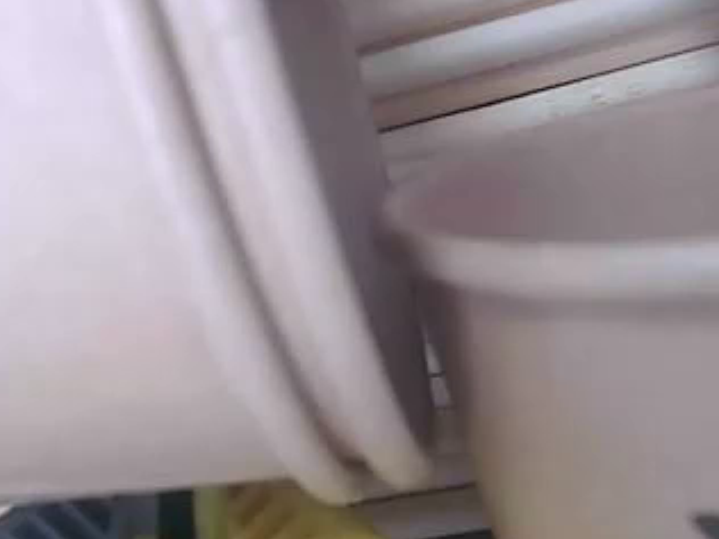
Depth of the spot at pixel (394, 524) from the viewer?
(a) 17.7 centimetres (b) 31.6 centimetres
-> (a)
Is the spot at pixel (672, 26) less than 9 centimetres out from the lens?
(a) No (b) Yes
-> (a)
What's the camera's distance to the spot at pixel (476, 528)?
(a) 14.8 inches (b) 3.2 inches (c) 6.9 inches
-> (c)
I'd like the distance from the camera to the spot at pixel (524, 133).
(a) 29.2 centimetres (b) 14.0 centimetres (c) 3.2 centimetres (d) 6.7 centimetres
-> (b)
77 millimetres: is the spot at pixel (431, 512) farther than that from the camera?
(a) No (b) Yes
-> (b)
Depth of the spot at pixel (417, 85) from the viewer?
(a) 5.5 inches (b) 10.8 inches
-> (a)
